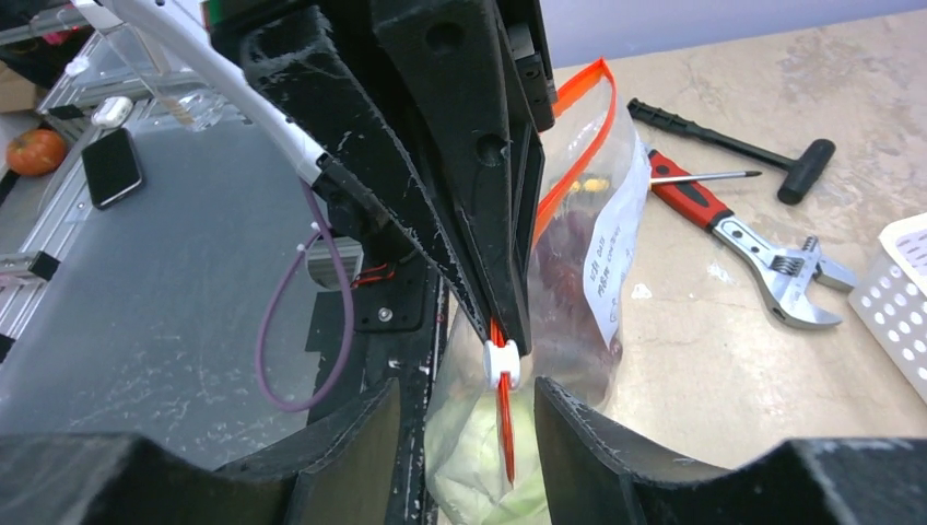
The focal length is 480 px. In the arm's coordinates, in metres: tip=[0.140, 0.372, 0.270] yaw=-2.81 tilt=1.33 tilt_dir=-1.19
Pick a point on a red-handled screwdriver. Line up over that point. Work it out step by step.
Red-handled screwdriver: pixel (716, 175)
Going straight down, the gripper lands at: (532, 501)
Error right in the picture ≈ 0.201 m
Error up in the picture ≈ 0.271 m
Picture right, in the arm's axes = (cos(yaw), sin(yaw)) = (cos(-2.81), sin(-2.81)) = (-0.946, -0.326)
Picture up, in the arm's axes = (-sin(yaw), cos(yaw)) = (0.326, -0.946)
Move = error right * picture right + error up * picture up = 0.201 * (-0.946, -0.326) + 0.271 * (0.326, -0.946) = (-0.102, -0.322) m
New position = tip + move = (0.140, 0.372) + (-0.102, -0.322) = (0.038, 0.050) m
Distance to move = sqrt((-0.102)^2 + (-0.322)^2) = 0.338 m
Lined up before the move (within 0.02 m)? 0.338 >= 0.02, so no
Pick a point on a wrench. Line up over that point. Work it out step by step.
Wrench: pixel (778, 271)
Going straight down, the gripper lands at: (532, 501)
Error right in the picture ≈ 0.224 m
Error up in the picture ≈ 0.164 m
Picture right, in the arm's axes = (cos(yaw), sin(yaw)) = (cos(-2.81), sin(-2.81)) = (-0.946, -0.326)
Picture up, in the arm's axes = (-sin(yaw), cos(yaw)) = (0.326, -0.946)
Move = error right * picture right + error up * picture up = 0.224 * (-0.946, -0.326) + 0.164 * (0.326, -0.946) = (-0.158, -0.228) m
New position = tip + move = (0.140, 0.372) + (-0.158, -0.228) = (-0.018, 0.144) m
Distance to move = sqrt((-0.158)^2 + (-0.228)^2) = 0.277 m
Lined up before the move (within 0.02 m)? 0.277 >= 0.02, so no
